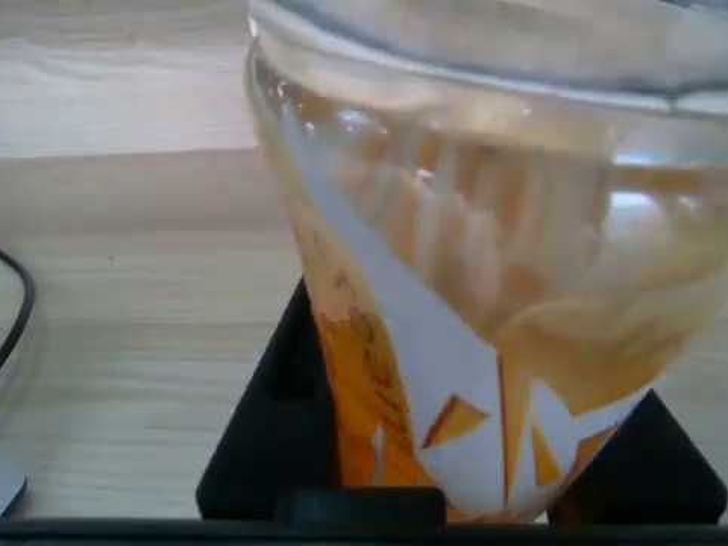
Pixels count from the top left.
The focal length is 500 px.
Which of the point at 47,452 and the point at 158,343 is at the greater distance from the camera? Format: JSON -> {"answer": "point at 158,343"}
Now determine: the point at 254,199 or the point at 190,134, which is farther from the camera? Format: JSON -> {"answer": "point at 190,134"}
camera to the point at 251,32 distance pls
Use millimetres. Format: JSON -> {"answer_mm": 366}
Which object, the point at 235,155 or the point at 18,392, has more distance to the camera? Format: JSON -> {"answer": "point at 235,155"}
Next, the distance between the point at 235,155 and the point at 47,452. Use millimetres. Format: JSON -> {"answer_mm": 268}
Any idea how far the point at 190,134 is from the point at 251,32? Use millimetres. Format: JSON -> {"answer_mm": 104}
